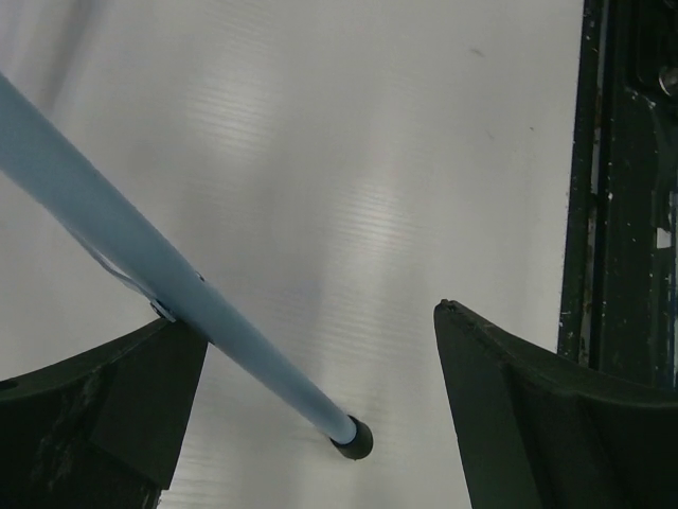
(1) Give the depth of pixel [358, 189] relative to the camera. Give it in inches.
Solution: ~10.0in
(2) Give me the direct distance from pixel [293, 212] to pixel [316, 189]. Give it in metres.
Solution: ~0.020m
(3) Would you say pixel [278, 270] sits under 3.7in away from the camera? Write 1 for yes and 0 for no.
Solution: 0
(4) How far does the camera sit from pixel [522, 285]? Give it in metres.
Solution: ~0.276m
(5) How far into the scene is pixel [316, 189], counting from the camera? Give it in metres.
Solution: ~0.248m
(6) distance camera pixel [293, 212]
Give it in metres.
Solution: ~0.243m
